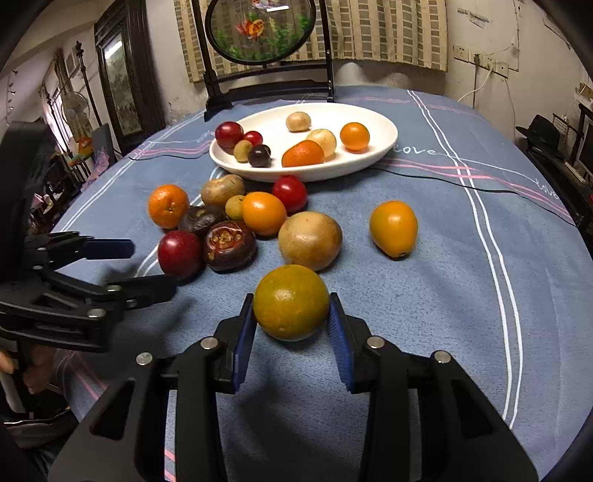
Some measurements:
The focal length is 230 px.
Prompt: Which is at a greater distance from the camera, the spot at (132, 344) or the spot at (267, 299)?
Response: the spot at (132, 344)

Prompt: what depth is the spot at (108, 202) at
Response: 30.1 cm

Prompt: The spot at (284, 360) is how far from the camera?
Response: 11.7 cm

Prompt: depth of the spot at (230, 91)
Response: 53.7 cm

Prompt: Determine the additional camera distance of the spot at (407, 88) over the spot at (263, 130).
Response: 49.4 cm

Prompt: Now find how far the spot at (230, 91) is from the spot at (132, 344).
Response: 66.0 cm

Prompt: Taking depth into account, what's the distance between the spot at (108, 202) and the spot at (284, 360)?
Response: 39.8 cm

